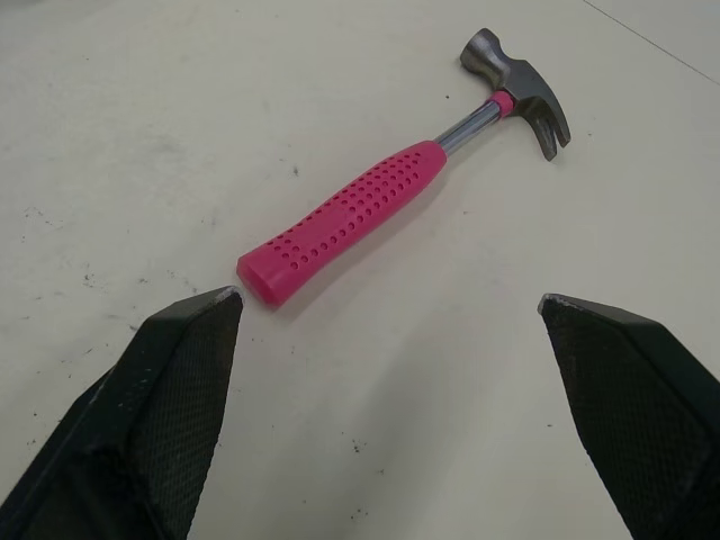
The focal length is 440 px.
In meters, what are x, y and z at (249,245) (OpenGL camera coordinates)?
(-0.042, 0.010, -0.166)

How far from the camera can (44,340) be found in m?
0.14

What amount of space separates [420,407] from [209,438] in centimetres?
9.0

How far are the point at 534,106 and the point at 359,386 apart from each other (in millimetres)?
161

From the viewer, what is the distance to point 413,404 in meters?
0.15

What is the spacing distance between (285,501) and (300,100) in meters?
0.16

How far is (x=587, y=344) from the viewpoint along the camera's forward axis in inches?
3.23

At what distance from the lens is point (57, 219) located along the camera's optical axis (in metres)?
0.16

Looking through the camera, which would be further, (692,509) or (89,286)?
(89,286)

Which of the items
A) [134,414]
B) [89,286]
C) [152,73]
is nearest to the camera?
[134,414]

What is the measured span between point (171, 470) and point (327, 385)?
90mm

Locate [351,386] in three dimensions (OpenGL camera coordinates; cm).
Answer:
(-0.3, -3.9, -15.3)

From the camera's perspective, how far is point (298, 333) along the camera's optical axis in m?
0.16

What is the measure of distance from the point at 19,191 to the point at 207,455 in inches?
5.44

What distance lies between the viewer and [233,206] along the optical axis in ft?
0.56

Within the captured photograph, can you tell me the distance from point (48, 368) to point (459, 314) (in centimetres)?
14.1

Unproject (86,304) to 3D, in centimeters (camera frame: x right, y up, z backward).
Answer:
(-9.2, -1.1, -14.7)

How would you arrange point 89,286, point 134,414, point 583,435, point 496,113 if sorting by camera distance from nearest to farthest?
1. point 134,414
2. point 583,435
3. point 89,286
4. point 496,113

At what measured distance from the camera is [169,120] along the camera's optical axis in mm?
180

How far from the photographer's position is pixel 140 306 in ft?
0.49

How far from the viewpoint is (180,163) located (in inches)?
6.84

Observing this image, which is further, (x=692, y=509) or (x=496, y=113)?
(x=496, y=113)
